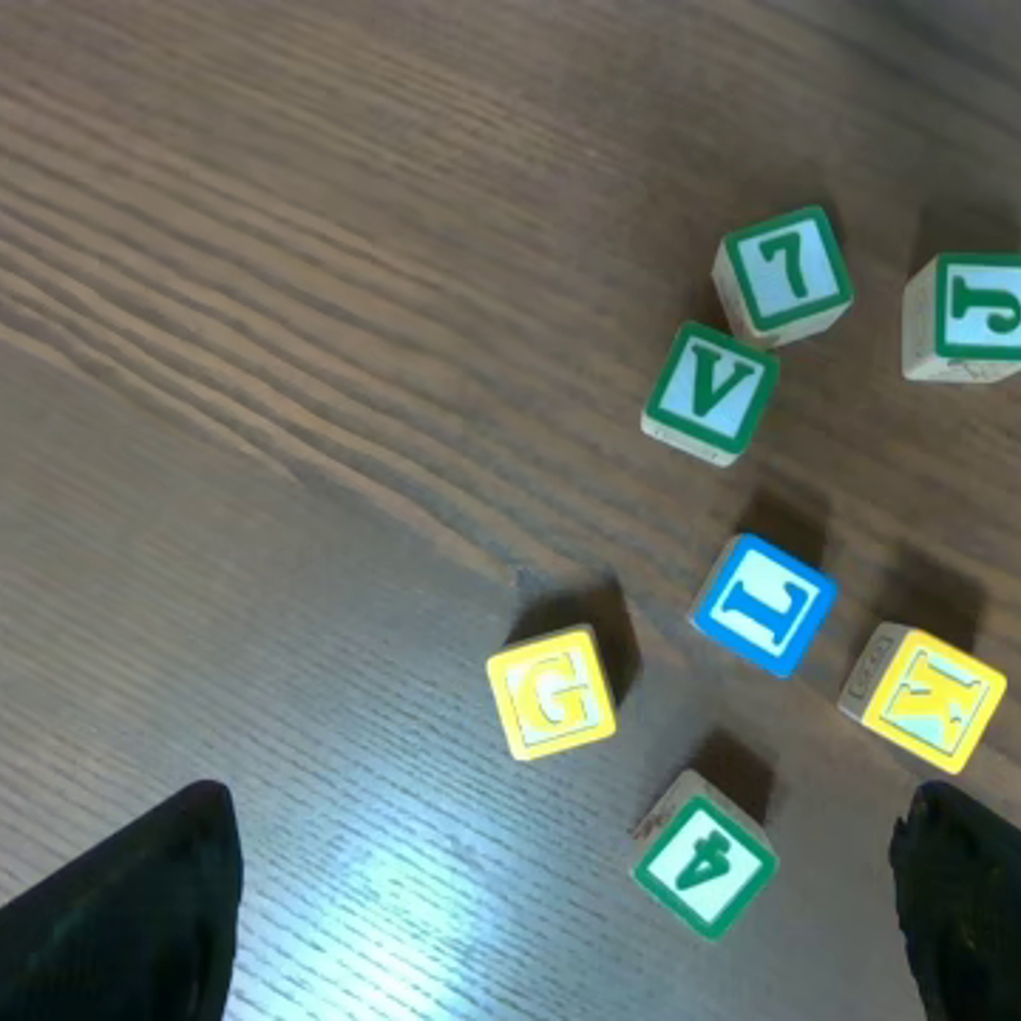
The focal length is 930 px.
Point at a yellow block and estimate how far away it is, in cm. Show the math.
Position in the image: (548, 684)
Endpoints: (536, 638), (567, 747)
Size in the image = √((567 - 536)² + (747 - 638)²) = 113 px
True size ≈ 3.1 cm
Distance = focal length · true size / size in the image = 930 · 3.1 / 113 = 25.5 cm
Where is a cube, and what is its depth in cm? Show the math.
Position in the image: (784, 279)
Endpoints: (762, 225), (802, 338)
Size in the image = √((802 - 762)² + (338 - 225)²) = 120 px
True size ≈ 3.3 cm
Distance = focal length · true size / size in the image = 930 · 3.3 / 120 = 25.6 cm
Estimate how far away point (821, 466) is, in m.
0.284
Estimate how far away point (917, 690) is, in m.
0.249
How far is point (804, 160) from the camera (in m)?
0.290
